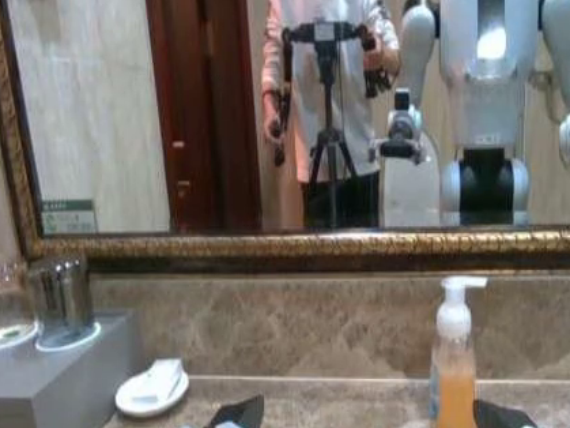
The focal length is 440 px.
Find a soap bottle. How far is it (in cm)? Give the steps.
Location: (453, 386)
Edges: (432, 362), (474, 365)
Apparent size = √((474 - 432)² + (365 - 362)²) = 42 px
Physical size ≈ 4.9 cm
Distance from the camera = focal length · physical size / apparent size = 440 · 4.9 / 42 = 51.3 cm
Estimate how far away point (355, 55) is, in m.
1.601
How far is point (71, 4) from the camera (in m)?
0.910
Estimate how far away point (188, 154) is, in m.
1.951
